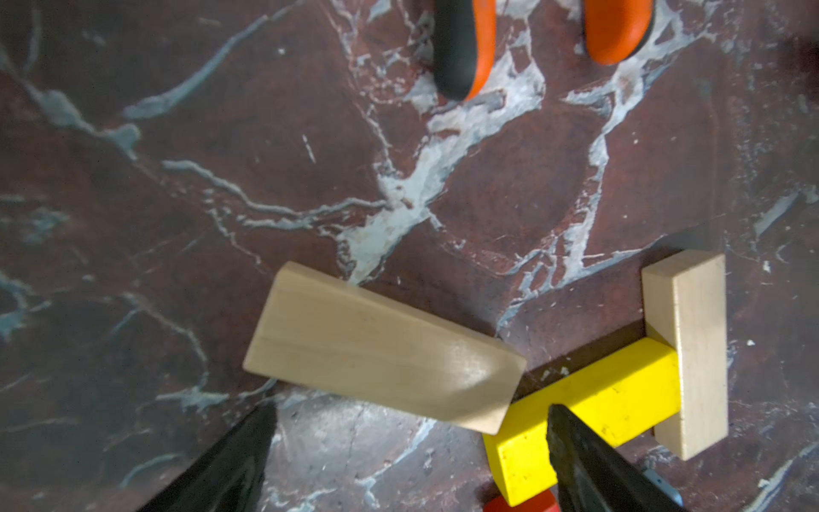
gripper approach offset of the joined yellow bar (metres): 0.020
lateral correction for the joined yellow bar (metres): 0.088 to the right
